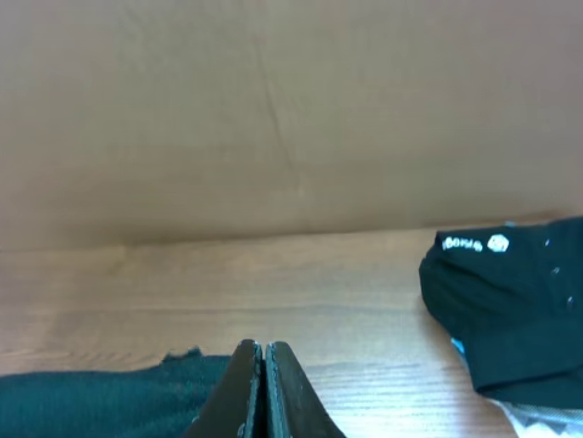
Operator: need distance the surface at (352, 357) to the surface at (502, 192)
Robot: Approx. 36.2 cm
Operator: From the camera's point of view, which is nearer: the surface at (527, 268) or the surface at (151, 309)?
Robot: The surface at (527, 268)
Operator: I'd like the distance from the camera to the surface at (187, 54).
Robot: Approx. 48.7 cm
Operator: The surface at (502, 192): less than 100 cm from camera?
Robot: Yes
